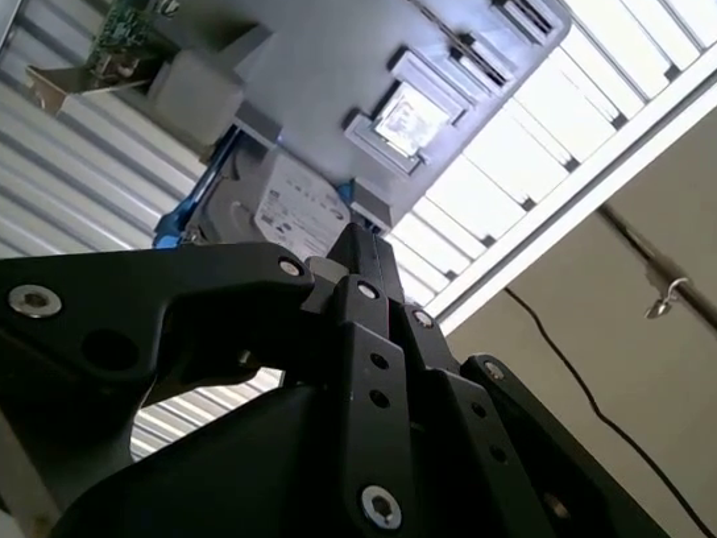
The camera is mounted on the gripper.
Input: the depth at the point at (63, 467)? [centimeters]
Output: Close to 6.2 centimeters.
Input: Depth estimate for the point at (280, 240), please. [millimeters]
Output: Roughly 261 millimeters.
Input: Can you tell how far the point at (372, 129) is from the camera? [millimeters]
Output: 336 millimeters from the camera.
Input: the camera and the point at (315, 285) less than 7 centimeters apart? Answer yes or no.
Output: no
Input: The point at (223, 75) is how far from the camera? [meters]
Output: It's 0.199 meters away.
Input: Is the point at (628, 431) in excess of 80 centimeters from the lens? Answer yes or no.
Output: yes
